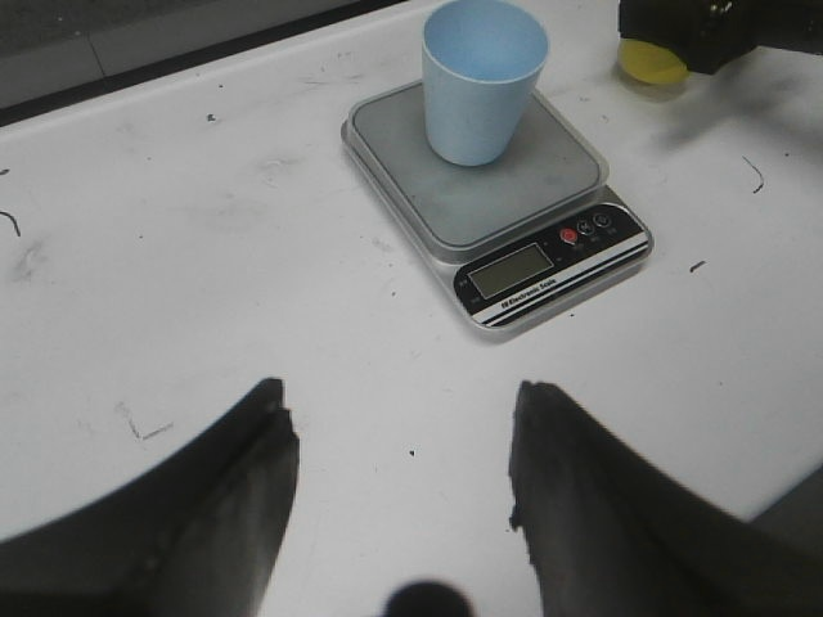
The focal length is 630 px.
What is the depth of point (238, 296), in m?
0.407
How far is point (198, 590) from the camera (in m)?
0.076
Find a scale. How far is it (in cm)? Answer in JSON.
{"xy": [524, 234], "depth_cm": 41.8}
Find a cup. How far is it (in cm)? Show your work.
Pixel: (484, 45)
Opposite edges: (423, 82), (534, 82)
Size in pixels = 534 - 423 = 111 px
Real size ≈ 6.6 cm
Distance = focal length · real size / size in pixels = 630 · 6.6 / 111 = 37.5 cm
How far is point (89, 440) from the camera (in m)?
0.353
